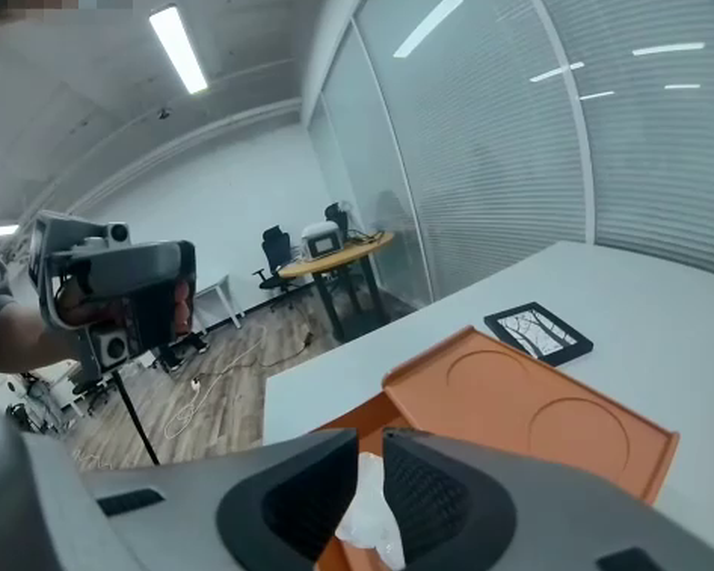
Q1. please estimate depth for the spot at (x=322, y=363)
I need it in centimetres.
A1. 43.3 cm

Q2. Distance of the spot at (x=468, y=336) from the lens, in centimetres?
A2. 26.1 cm

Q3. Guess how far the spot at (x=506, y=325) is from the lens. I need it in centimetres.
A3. 34.6 cm

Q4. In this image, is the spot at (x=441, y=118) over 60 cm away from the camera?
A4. yes

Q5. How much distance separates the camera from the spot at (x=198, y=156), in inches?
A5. 111.8 in

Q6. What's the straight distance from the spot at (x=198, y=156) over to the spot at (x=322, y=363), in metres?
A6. 3.913 m

